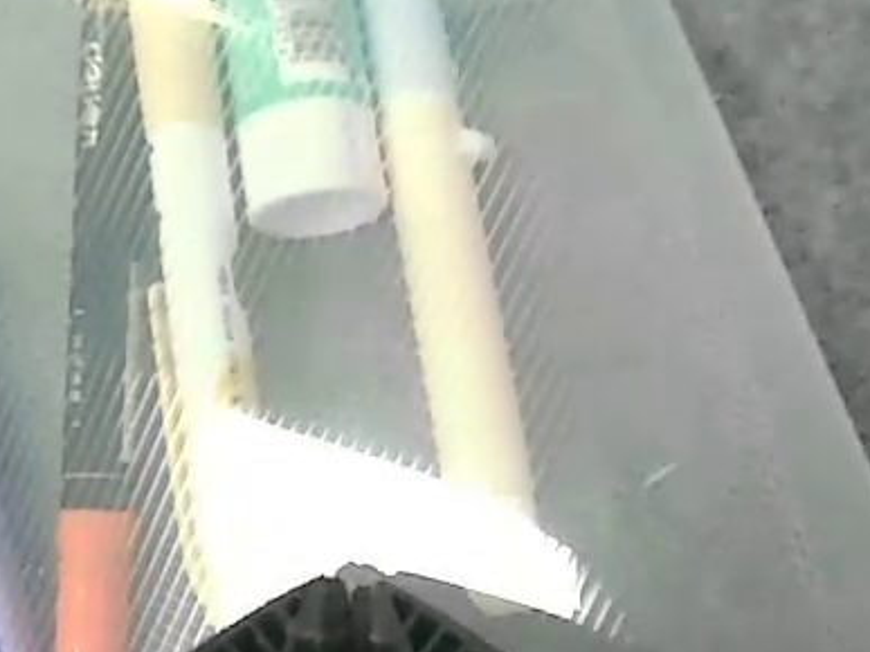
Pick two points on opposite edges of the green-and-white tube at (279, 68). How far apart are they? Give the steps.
Actual size ~ 2.2 cm
Edges: (229, 76), (366, 56)
Size in the image = sqrt((366 - 229)**2 + (76 - 56)**2) = 138 px
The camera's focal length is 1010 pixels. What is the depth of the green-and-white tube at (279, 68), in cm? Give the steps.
Distance from the camera = focal length * actual size / size in the image = 1010 * 2.2 / 138 = 16.1 cm
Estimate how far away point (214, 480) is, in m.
0.148
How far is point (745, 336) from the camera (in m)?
0.149
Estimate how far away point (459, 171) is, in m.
0.156
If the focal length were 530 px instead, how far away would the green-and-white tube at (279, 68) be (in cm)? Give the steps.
Distance from the camera = focal length * actual size / size in the image = 530 * 2.2 / 138 = 8.4 cm
